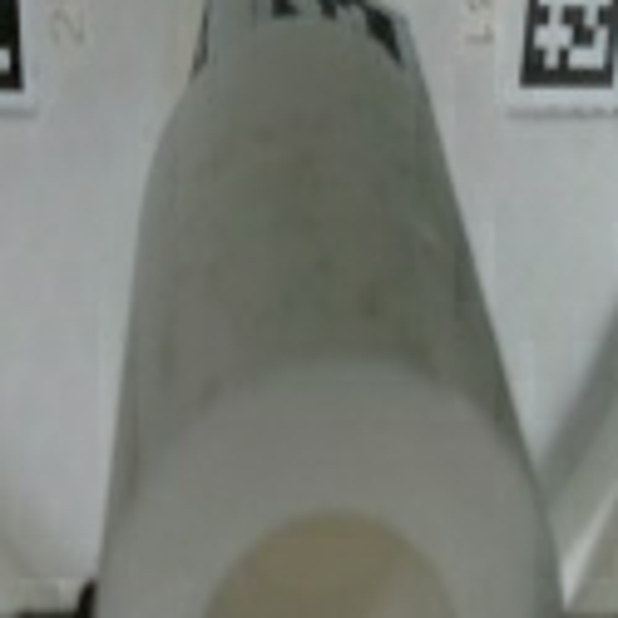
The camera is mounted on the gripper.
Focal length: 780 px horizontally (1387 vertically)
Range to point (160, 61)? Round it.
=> about 16 centimeters
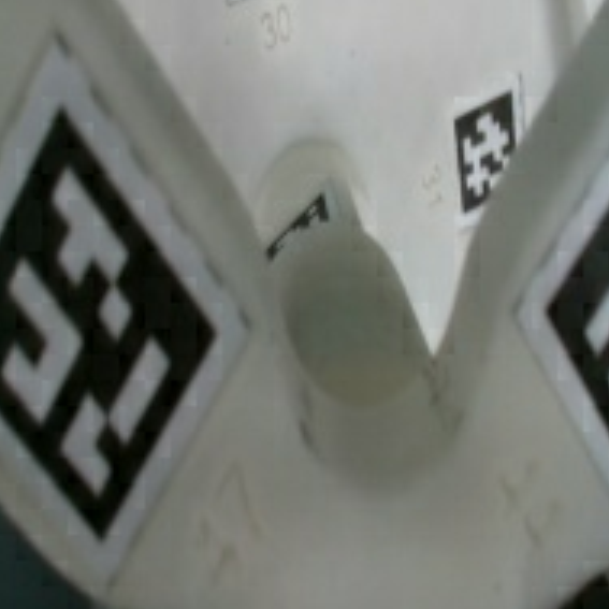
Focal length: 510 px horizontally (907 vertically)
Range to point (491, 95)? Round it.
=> about 17 centimeters
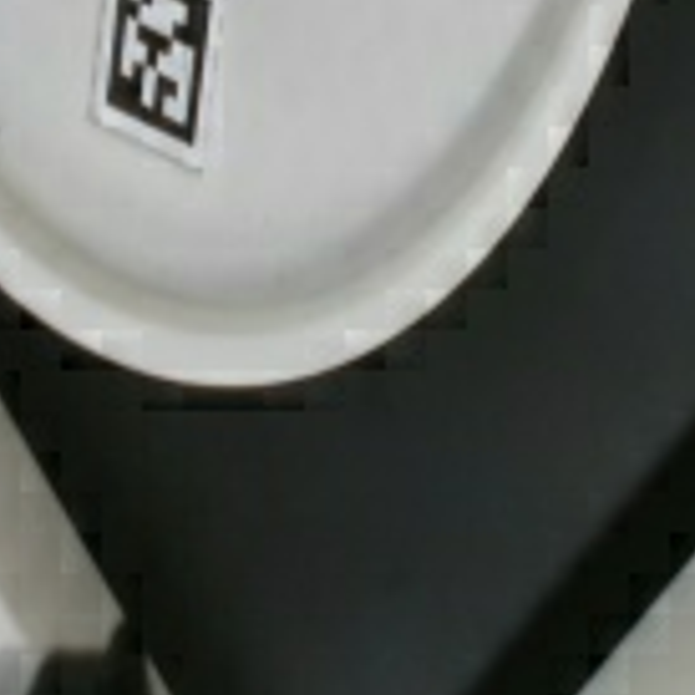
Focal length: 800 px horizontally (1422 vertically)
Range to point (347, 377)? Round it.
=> about 20 centimeters
